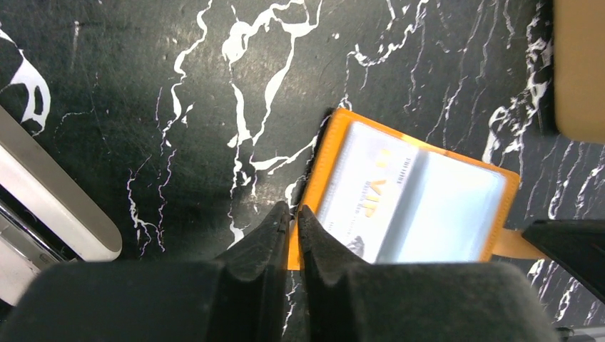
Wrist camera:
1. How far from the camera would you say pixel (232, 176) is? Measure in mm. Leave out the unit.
167
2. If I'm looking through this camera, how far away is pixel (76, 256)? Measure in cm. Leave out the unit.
12.6
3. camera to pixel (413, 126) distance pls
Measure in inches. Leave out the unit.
8.4
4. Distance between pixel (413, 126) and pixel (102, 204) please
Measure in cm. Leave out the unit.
19.2
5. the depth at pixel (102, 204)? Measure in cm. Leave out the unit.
14.4
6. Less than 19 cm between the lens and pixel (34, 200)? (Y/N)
Y
